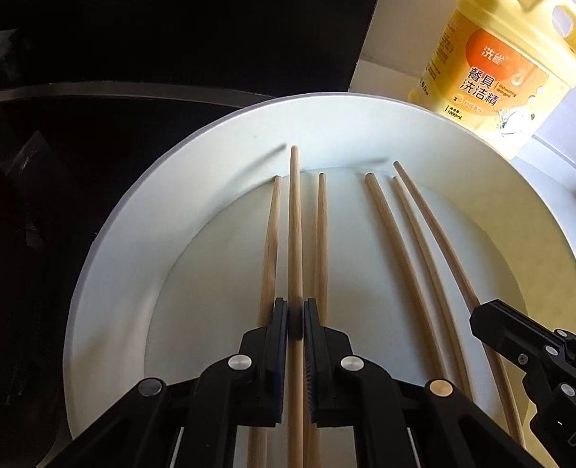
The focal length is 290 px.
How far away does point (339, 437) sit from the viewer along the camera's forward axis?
0.117 meters

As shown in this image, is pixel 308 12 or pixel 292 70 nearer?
pixel 308 12

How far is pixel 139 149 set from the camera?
0.216 meters

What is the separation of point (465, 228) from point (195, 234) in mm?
187

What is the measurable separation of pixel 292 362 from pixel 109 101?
30.3 centimetres

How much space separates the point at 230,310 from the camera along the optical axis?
0.142 metres

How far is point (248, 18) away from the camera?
0.589 ft

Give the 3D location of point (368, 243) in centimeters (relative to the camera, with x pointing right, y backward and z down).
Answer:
(4.8, -16.9, 0.6)

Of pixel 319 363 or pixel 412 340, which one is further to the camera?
pixel 412 340

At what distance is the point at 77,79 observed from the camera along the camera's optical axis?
24.1cm

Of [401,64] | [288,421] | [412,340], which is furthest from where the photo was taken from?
[401,64]

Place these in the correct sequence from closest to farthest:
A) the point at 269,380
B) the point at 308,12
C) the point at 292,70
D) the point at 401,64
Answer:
the point at 269,380 → the point at 308,12 → the point at 292,70 → the point at 401,64

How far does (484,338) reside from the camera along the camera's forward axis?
0.354 feet

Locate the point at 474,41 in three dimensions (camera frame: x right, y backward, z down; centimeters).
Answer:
(13.8, -14.5, -14.4)

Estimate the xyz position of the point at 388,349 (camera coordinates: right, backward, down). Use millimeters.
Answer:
(54, -141, 62)

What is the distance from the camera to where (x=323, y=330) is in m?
0.094

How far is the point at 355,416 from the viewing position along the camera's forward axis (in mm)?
63

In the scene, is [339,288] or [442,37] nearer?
[339,288]

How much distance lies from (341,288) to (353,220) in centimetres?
4.5

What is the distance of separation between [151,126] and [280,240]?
17.2 centimetres

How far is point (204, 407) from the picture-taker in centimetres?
6.0

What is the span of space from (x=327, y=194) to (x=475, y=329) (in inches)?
4.66

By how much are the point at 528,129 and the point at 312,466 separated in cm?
32.6
